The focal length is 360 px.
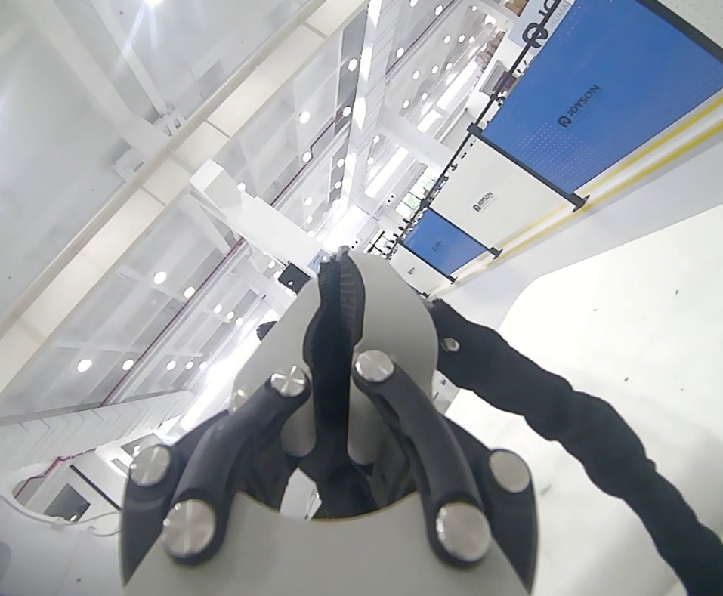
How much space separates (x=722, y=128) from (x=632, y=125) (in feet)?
1.872

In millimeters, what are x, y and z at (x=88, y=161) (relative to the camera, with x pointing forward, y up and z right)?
(3613, 1497, -2983)

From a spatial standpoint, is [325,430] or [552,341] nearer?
[325,430]

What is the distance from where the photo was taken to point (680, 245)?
1.337ft

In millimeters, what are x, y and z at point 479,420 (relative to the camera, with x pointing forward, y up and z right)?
(536, -177, 170)

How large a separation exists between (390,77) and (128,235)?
5575 mm

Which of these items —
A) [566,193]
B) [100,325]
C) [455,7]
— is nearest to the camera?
[566,193]

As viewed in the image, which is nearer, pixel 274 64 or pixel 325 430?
pixel 325 430

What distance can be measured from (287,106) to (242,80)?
1.033 m

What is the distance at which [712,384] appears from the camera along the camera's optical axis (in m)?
0.276

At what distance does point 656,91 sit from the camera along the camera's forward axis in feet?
7.051

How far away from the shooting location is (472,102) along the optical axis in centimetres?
646.7

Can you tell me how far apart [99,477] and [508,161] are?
759.7cm

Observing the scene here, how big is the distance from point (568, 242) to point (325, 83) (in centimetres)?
485.4

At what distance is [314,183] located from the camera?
704.2cm

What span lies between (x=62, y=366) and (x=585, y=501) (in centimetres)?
638.9

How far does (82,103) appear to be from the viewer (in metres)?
3.229

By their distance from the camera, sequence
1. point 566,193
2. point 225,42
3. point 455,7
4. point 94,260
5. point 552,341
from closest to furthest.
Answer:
point 552,341 < point 566,193 < point 94,260 < point 225,42 < point 455,7

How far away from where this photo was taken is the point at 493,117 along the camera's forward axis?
2.914 meters

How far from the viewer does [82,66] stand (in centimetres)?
302.0

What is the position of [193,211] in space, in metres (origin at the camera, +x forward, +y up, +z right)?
(5.022, 1.250, -2.428)

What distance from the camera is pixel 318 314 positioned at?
11.0 centimetres

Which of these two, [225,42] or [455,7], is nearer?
[225,42]
